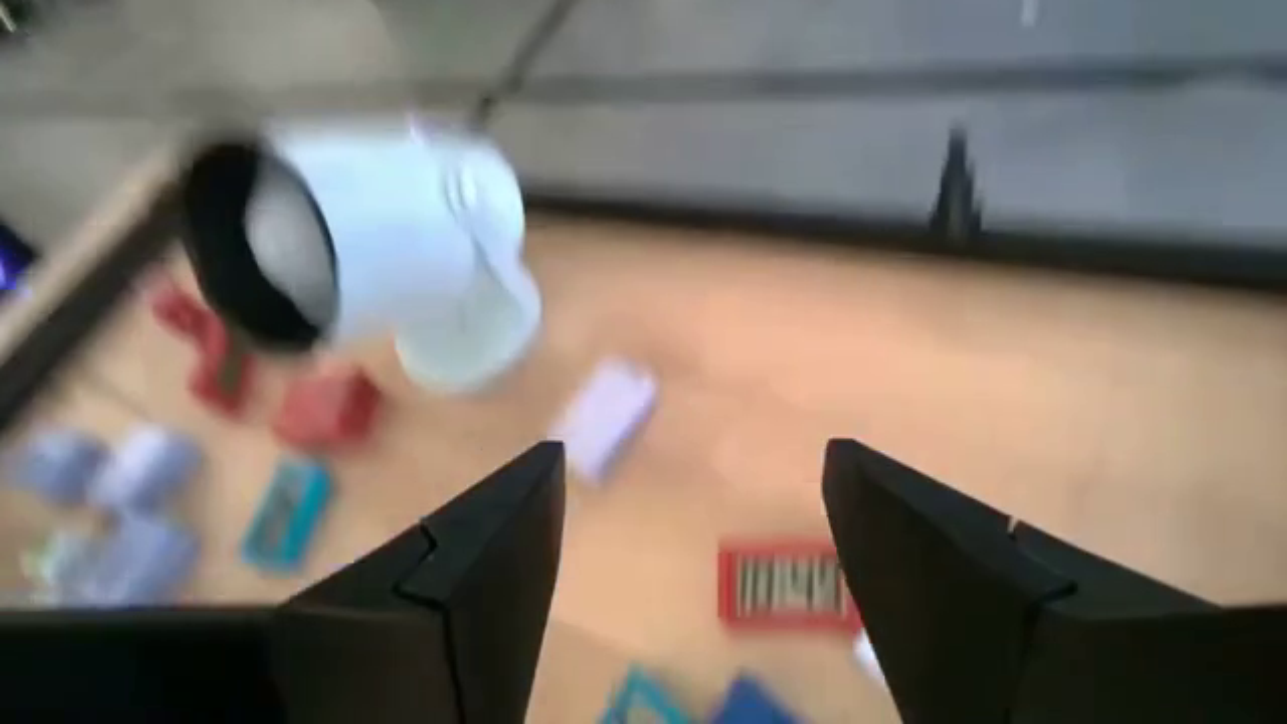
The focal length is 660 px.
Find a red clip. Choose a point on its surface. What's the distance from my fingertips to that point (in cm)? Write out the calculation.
Where the fingertips would meet: at (703, 471), depth ≈ 10.9 cm
Red clip: at (789, 584), depth ≈ 28.7 cm
Ahead = object depth - fingertip depth = 28.7 - 10.9 = 17.8 cm
Right of the fingertips ≈ 5.5 cm
Down from the fingertips ≈ 8.0 cm
Straight-line distance = √(ahead² + right² + down²) = √(17.8² + 5.5² + 8.0²) = 20.3 cm
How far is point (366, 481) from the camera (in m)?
0.40
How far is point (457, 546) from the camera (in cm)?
6.9
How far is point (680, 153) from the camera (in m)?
1.78
